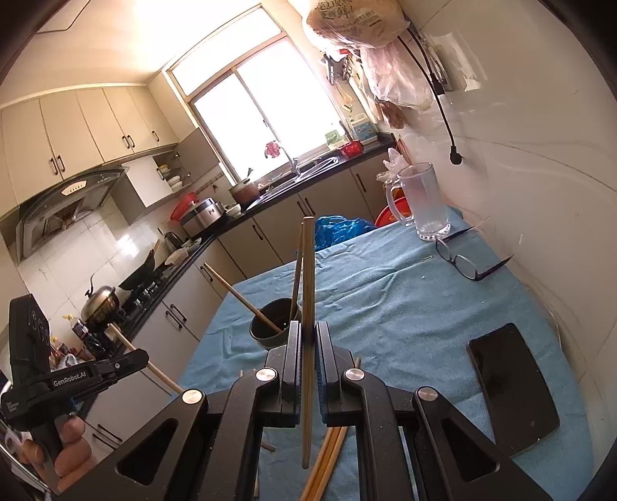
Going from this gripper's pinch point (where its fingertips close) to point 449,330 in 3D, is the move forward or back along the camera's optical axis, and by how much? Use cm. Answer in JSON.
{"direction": "forward", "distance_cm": 14.5}

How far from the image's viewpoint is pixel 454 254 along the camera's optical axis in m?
0.375

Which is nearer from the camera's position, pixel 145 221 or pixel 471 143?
pixel 471 143

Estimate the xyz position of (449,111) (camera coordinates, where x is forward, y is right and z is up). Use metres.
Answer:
(0.435, 0.380, 0.407)

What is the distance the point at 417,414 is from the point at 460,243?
43.4 cm

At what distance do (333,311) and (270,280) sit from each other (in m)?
0.285

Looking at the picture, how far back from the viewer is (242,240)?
1.725 m

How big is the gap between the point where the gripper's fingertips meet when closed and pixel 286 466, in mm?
235

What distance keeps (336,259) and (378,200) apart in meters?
1.013

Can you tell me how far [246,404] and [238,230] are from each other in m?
1.719

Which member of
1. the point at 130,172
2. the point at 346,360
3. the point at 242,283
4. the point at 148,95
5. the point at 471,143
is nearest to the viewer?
the point at 346,360

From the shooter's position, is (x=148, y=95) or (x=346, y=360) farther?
(x=148, y=95)

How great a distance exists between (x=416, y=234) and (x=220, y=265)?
4.812 ft

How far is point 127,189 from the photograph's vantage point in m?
1.354

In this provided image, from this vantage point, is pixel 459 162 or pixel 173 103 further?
pixel 173 103

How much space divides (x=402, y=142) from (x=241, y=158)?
58.60 inches

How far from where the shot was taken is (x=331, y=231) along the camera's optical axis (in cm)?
96.9

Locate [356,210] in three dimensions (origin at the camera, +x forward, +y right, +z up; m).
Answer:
(1.490, 0.338, 0.363)

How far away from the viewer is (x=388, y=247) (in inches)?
20.33

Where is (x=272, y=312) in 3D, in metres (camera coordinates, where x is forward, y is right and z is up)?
(0.364, -0.049, -0.072)

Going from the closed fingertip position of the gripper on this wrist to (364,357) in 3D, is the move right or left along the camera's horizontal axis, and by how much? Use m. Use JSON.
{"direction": "right", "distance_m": 0.087}

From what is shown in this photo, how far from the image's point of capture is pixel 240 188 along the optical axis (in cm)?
185.3

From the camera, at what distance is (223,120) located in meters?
1.816

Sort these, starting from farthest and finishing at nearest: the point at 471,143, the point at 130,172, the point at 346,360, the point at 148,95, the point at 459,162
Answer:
the point at 148,95
the point at 130,172
the point at 459,162
the point at 471,143
the point at 346,360

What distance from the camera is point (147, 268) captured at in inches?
48.72

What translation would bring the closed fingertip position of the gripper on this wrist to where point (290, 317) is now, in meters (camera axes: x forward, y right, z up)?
(0.199, -0.020, -0.036)

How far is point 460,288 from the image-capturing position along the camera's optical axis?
0.315 m
